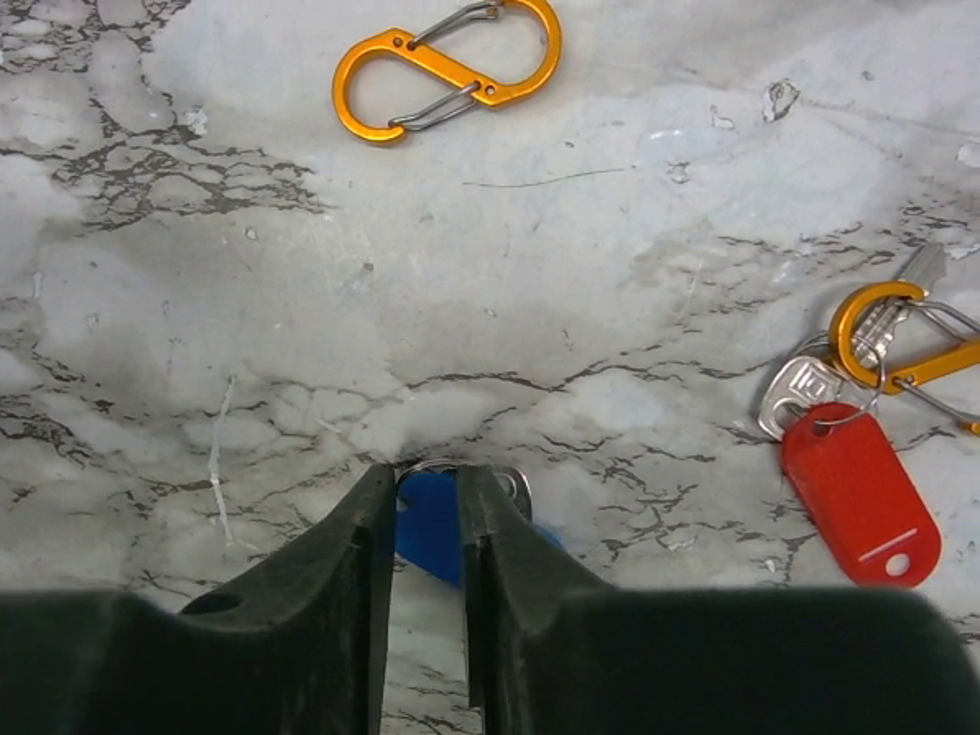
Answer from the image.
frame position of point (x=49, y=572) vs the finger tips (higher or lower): lower
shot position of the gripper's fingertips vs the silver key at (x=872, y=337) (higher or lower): lower
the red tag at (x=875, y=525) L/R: right
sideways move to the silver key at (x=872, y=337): right: 10 centimetres
